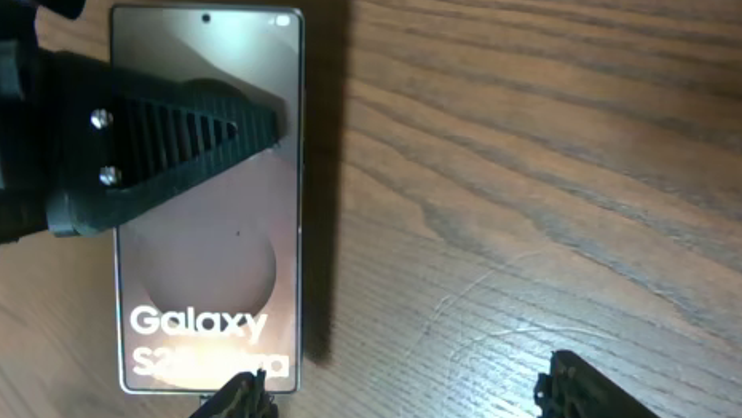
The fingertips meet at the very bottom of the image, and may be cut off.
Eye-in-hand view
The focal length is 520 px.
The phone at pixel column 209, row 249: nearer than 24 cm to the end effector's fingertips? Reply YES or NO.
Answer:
YES
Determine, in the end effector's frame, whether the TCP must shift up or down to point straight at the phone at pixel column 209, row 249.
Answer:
down
